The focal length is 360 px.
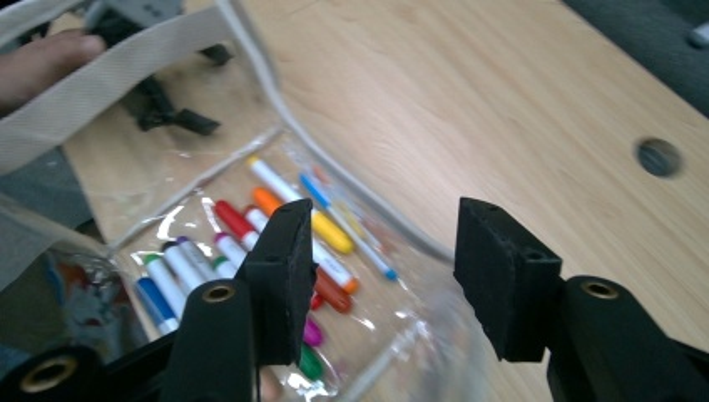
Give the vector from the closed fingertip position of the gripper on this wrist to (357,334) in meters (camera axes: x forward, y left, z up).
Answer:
(0.197, 0.006, -0.107)

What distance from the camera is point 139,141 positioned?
0.379 m

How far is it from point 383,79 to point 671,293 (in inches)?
13.75

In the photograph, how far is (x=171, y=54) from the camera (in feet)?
0.825

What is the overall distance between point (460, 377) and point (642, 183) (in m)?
0.274

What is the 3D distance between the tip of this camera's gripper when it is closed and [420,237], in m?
0.240

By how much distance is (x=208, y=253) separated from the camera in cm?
33.5

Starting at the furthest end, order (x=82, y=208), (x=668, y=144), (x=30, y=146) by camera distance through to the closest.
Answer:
1. (x=668, y=144)
2. (x=82, y=208)
3. (x=30, y=146)

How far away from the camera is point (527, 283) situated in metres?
0.070

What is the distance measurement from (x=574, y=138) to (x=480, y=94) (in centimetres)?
11.0

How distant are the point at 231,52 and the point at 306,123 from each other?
13.2cm

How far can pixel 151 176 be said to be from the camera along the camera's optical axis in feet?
1.193

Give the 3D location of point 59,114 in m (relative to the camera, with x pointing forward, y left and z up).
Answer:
(0.210, 0.171, 0.050)

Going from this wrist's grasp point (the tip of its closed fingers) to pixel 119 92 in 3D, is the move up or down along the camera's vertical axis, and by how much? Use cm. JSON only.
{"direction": "up", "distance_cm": 7.7}

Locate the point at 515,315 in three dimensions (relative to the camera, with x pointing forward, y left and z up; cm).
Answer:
(7.2, -3.2, -2.3)

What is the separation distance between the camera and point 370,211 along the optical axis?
35.3cm

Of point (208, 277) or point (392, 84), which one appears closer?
point (208, 277)

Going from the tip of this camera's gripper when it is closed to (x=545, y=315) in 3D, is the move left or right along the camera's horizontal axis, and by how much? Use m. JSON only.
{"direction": "right", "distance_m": 0.029}

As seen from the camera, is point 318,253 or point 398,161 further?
point 398,161

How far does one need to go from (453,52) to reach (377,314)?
1.032 ft

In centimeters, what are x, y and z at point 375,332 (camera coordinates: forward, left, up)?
(31.0, -1.8, -11.2)

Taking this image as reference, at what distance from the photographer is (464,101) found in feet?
1.331

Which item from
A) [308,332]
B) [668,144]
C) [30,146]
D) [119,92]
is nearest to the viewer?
[30,146]

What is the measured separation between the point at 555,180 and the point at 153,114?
15.86 inches

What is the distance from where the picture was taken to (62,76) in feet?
0.921

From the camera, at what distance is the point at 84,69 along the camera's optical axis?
0.706 feet

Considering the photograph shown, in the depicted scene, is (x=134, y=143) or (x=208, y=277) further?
(x=134, y=143)
